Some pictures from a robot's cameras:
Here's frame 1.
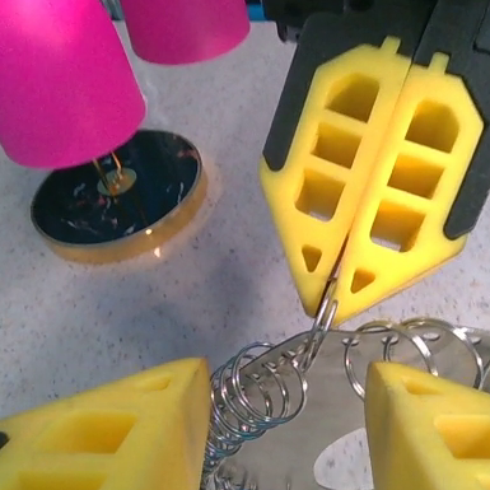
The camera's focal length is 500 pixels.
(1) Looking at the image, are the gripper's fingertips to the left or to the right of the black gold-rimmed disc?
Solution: right
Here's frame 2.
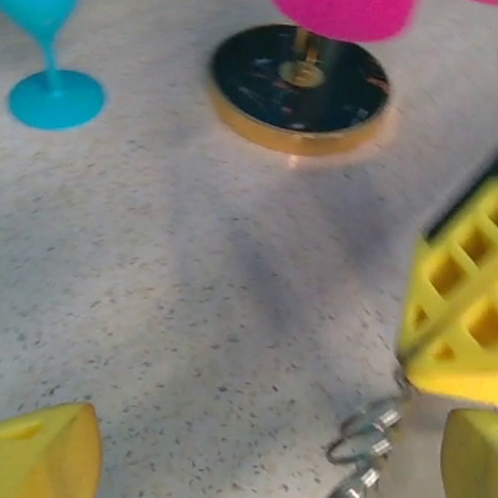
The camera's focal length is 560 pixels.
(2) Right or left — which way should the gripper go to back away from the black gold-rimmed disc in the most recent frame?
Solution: left
